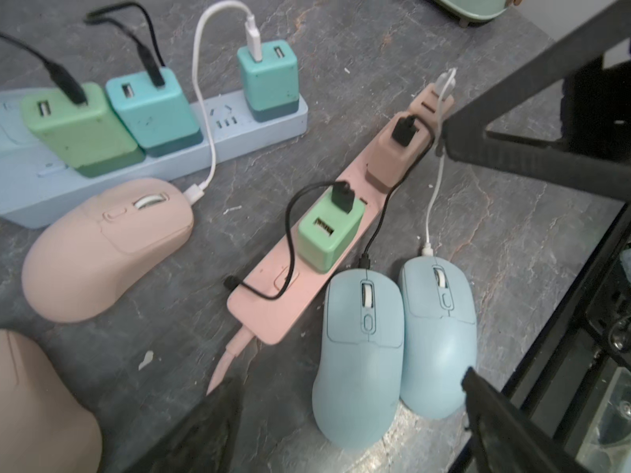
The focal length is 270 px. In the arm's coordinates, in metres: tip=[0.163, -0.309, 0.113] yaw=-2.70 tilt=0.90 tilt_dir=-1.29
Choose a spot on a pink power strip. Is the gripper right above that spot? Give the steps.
Pink power strip: at (268, 317)
Where the gripper would land: (328, 377)
Error right in the image ≈ -0.041 m
Error up in the image ≈ 0.034 m
Image right, in the arm's axes = (cos(yaw), sin(yaw)) = (cos(-2.70), sin(-2.70)) = (-0.904, -0.427)
Image up, in the arm's axes = (-sin(yaw), cos(yaw)) = (0.427, -0.904)
Move = error right × image right + error up × image up = -0.041 × (-0.904, -0.427) + 0.034 × (0.427, -0.904) = (0.052, -0.013) m
New position = tip + move = (0.163, -0.309) + (0.052, -0.013) = (0.215, -0.322) m
Distance to move = √(0.052² + (-0.013)²) = 0.054 m
Lined up (within 0.02 m)? 0.054 ≥ 0.02, so no
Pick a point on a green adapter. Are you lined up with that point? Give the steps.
Green adapter: at (82, 132)
Where the gripper would land: (328, 377)
Error right in the image ≈ -0.156 m
Error up in the image ≈ 0.128 m
Image right, in the arm's axes = (cos(yaw), sin(yaw)) = (cos(-2.70), sin(-2.70)) = (-0.904, -0.427)
Image up, in the arm's axes = (-sin(yaw), cos(yaw)) = (0.427, -0.904)
Move = error right × image right + error up × image up = -0.156 × (-0.904, -0.427) + 0.128 × (0.427, -0.904) = (0.196, -0.049) m
New position = tip + move = (0.163, -0.309) + (0.196, -0.049) = (0.359, -0.358) m
Distance to move = √(0.196² + (-0.049)²) = 0.202 m
Lined up (within 0.02 m)? 0.202 ≥ 0.02, so no
